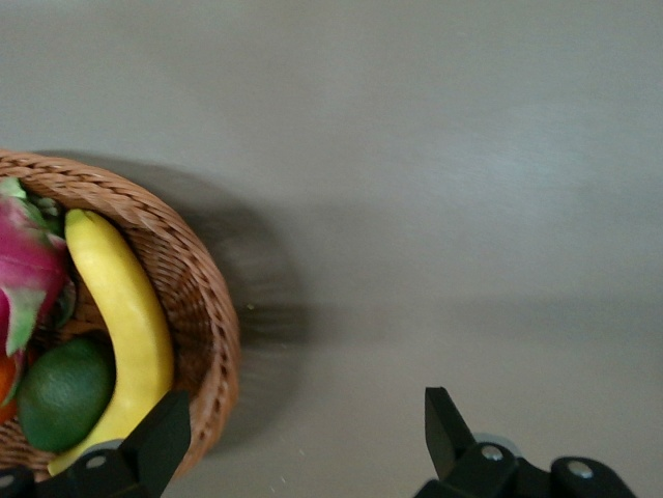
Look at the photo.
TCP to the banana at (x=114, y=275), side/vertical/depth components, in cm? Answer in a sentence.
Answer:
Along the gripper's own axes, the banana at (x=114, y=275) is offset from the fingertips by 14.4 centimeters left, 2.8 centimeters up and 12.4 centimeters forward.
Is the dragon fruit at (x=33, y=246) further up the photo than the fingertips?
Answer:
Yes.
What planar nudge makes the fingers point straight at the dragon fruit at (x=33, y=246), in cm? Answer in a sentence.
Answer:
The alignment correction needed for the dragon fruit at (x=33, y=246) in the gripper's frame is 18.9 centimeters left and 5.0 centimeters up.
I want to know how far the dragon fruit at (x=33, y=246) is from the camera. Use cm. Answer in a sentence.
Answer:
Judging by eye, the dragon fruit at (x=33, y=246) is 26.6 centimeters from the camera.
